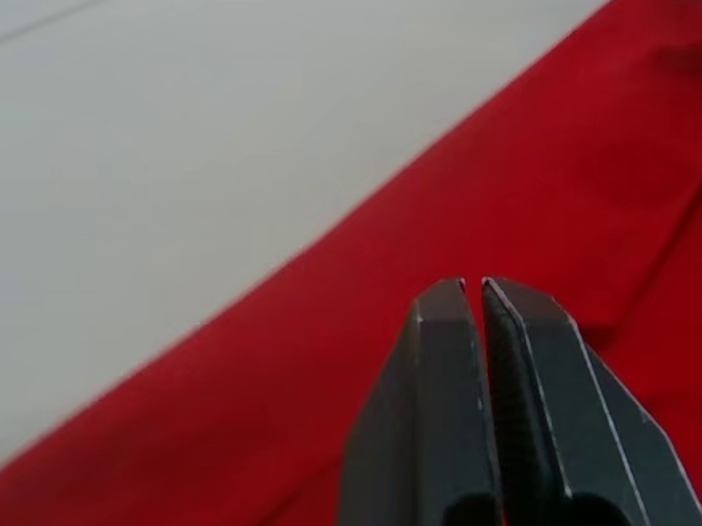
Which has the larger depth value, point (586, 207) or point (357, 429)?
point (586, 207)
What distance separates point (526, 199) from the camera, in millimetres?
193 mm
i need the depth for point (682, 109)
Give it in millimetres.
227 mm
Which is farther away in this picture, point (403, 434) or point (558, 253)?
point (558, 253)
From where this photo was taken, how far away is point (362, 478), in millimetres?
63 mm
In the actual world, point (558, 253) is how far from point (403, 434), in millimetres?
123 mm
